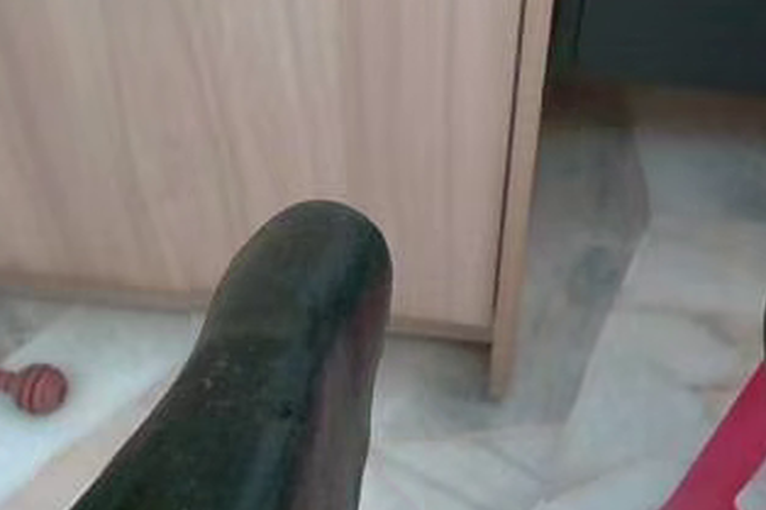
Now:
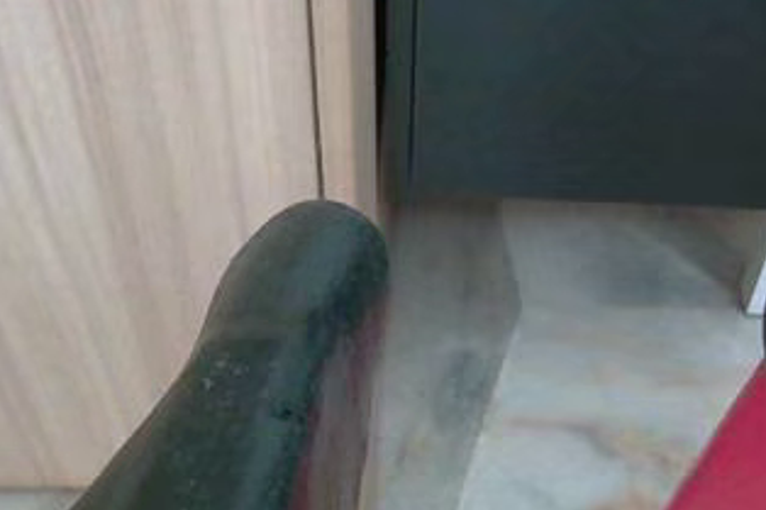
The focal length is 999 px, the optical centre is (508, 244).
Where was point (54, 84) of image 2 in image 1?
out of view
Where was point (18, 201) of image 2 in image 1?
[273, 14]
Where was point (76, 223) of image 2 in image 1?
[316, 38]
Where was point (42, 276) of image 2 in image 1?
[279, 88]
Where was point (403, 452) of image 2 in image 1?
[539, 321]
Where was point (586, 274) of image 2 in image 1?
[713, 192]
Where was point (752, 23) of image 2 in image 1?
out of view
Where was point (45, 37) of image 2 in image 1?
out of view
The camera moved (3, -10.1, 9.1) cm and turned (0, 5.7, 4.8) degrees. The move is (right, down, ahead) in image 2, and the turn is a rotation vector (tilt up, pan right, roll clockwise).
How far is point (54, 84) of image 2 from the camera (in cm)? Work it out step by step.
Same point in image 1: out of view, so can't triangulate
Depth by eye ~ 43.8 cm
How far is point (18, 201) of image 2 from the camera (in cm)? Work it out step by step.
Same point in image 1: (273, 14)
Lens distortion: small
Corrected for the turn = (273, 14) rotated by (0, -5.7, -4.8) degrees = (146, 32)
Shift in y = 32 - 201 = -169 px
Pixels from centre = 32 - 244 = -212 px
Depth = (focal length * move down - pixels from centre * move ahead) / shift = (999 * (-10.1) - (-212) * 9.1) / (-169) = (-10089.9 - (-1929.2)) / (-169) = -8160.7 / (-169) = 48.3 cm
